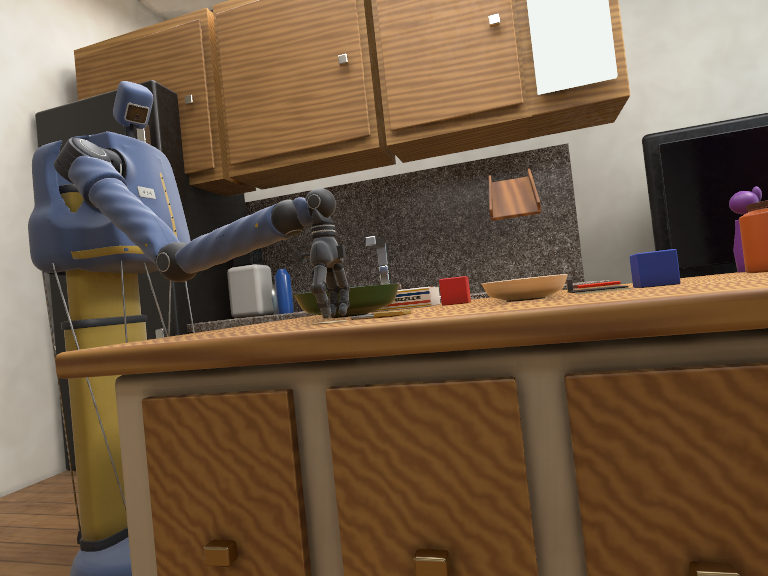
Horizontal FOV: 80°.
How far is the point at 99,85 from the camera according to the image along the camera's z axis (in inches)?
137.15

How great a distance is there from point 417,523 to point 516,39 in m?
2.735

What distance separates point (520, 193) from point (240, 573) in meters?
1.259

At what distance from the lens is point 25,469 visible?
3.065 metres

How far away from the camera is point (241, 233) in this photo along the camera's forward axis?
1196 mm

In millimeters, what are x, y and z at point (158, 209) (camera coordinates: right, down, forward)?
(-850, -296, 1737)

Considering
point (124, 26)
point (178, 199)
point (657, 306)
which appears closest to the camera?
point (657, 306)

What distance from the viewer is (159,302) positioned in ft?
10.047

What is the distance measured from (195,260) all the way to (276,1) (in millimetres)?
2570

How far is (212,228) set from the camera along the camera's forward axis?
11.525 ft

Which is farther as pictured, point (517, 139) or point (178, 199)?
point (517, 139)

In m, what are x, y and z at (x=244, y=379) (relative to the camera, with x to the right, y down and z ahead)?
(-0.296, 0.194, 0.976)

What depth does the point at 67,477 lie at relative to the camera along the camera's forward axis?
3.167 metres

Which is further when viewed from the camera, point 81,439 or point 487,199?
point 487,199

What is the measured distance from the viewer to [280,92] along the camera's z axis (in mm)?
3069

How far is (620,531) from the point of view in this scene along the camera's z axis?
2.467 ft

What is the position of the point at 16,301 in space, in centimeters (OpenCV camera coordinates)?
(-249.5, 9.2, 312.8)

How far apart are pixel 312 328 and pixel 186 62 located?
3.184 meters

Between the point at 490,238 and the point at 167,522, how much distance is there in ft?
9.413

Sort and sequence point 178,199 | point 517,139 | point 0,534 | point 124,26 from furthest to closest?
point 124,26 → point 517,139 → point 0,534 → point 178,199

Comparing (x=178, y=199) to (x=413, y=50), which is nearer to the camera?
(x=178, y=199)

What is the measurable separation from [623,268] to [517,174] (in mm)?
1241

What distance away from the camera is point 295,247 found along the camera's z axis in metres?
3.856
